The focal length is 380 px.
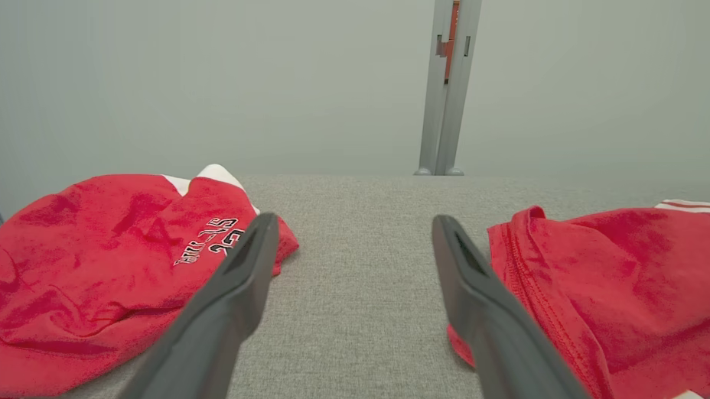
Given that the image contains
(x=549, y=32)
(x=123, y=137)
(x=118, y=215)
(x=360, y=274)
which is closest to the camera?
(x=360, y=274)

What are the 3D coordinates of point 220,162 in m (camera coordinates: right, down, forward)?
(-0.274, -0.076, 0.753)

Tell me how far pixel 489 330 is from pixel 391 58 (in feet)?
2.198

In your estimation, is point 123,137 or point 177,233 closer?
point 177,233

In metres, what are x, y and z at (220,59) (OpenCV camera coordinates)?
(-0.241, -0.252, 0.662)

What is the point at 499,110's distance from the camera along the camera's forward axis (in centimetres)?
73.2

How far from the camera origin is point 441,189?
0.420 meters

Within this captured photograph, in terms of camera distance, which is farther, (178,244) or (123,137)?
(123,137)

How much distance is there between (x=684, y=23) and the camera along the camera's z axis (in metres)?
0.662

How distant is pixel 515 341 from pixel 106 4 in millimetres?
790

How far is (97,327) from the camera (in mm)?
215

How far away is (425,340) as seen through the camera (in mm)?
235

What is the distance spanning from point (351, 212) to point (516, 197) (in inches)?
7.08

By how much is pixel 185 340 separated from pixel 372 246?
0.845 feet

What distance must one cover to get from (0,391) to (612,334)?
0.335 m

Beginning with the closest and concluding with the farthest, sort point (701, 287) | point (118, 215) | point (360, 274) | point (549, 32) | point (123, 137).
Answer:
1. point (701, 287)
2. point (360, 274)
3. point (118, 215)
4. point (549, 32)
5. point (123, 137)

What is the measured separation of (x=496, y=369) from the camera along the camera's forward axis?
0.214ft

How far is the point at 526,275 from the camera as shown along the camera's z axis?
0.236m

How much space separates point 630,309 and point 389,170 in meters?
0.589

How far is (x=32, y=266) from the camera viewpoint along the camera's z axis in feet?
0.823

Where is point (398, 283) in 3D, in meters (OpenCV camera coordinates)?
(0.033, 0.063, 0.279)

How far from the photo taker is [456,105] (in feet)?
2.386

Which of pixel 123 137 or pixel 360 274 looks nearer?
pixel 360 274
